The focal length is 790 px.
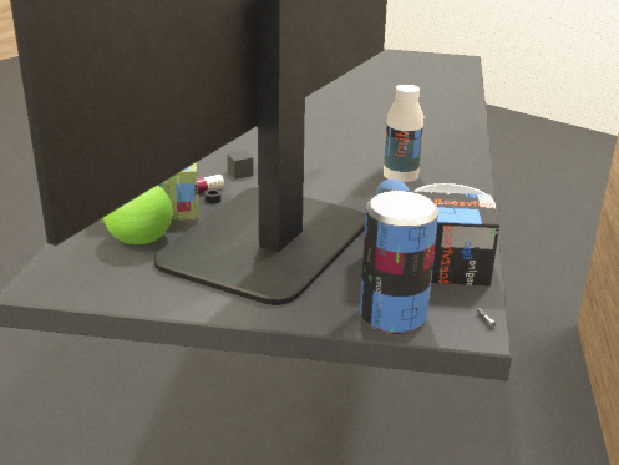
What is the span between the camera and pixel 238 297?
2.629 feet

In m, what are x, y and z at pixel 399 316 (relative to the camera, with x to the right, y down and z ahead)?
(0.083, 0.078, 0.735)

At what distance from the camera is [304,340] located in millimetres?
750

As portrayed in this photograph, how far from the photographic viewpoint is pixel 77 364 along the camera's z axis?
5.637 ft

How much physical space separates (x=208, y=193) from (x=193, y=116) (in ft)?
0.967

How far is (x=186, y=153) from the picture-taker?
70.6cm

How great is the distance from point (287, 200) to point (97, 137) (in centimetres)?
28.7

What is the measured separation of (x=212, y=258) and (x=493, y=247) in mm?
295

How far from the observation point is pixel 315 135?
119.4 cm

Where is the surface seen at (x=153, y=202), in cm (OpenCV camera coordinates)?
(-16.6, -3.2, 85.9)

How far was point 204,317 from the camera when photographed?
77.0 cm

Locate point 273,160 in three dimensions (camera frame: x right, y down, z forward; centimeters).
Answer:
(-3.7, -7.4, 81.4)

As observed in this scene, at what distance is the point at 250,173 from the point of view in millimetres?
1057

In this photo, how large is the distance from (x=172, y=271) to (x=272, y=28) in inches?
10.53

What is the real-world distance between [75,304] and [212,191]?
26.3 cm

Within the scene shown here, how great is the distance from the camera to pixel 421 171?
1.086m

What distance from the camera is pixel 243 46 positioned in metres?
0.748

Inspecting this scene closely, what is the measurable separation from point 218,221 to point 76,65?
381 millimetres
